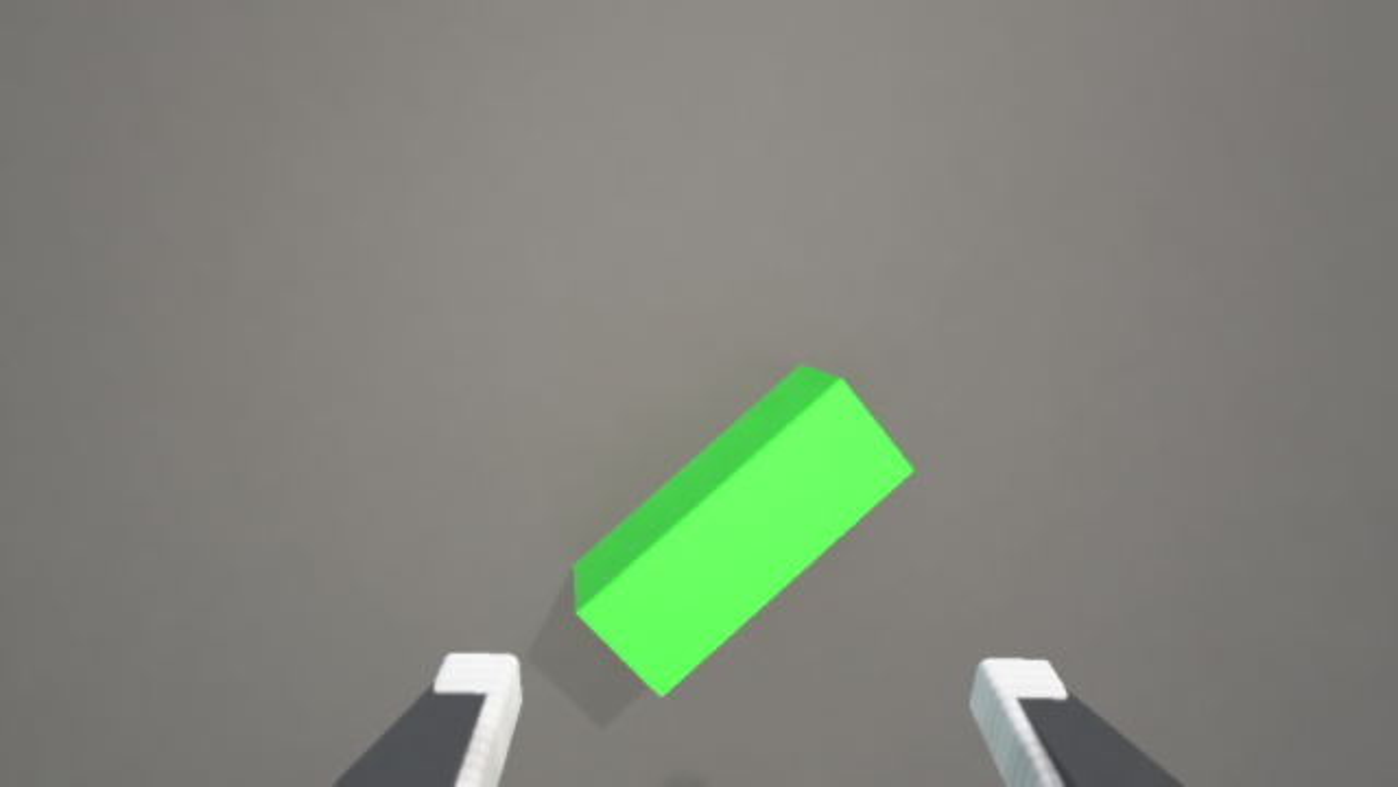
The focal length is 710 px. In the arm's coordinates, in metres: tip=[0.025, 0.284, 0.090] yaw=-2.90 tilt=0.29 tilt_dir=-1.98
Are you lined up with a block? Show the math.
Block: at (735, 525)
Going straight down, the gripper lands at: (690, 561)
Offset right in the picture ≈ 0.010 m
Offset up in the picture ≈ 0.008 m
Picture right, in the arm's axes = (cos(yaw), sin(yaw)) = (cos(-2.90), sin(-2.90)) = (-0.971, -0.239)
Picture up, in the arm's axes = (-sin(yaw), cos(yaw)) = (0.239, -0.971)
Move = offset right × picture right + offset up × picture up = 0.010 × (-0.971, -0.239) + 0.008 × (0.239, -0.971) = (-0.008, -0.010) m
Target = tip + move = (0.025, 0.284) + (-0.008, -0.010) = (0.017, 0.274) m
Length of the move = √((-0.008)² + (-0.010)²) = 0.013 m
Lined up (within 0.02 m)? 0.013 < 0.02, so yes
